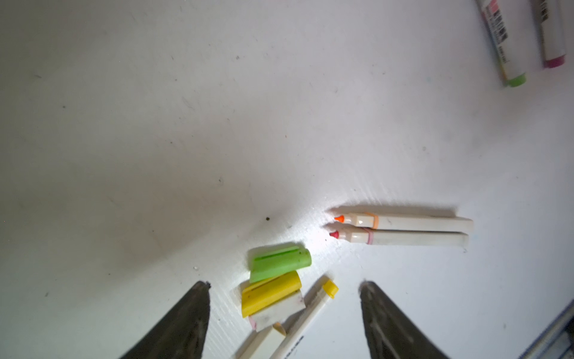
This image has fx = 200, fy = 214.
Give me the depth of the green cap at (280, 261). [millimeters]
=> About 131 millimetres from the camera.
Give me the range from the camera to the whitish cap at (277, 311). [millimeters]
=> Looks like 135 millimetres.
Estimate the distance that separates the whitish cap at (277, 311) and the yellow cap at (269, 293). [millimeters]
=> Looks like 15 millimetres.
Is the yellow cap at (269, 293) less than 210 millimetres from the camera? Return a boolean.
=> True
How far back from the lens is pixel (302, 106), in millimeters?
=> Its depth is about 130 millimetres.
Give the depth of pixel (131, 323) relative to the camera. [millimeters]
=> The camera is 122 millimetres from pixel (131, 323).
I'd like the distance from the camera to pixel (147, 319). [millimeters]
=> Roughly 124 millimetres from the viewpoint.
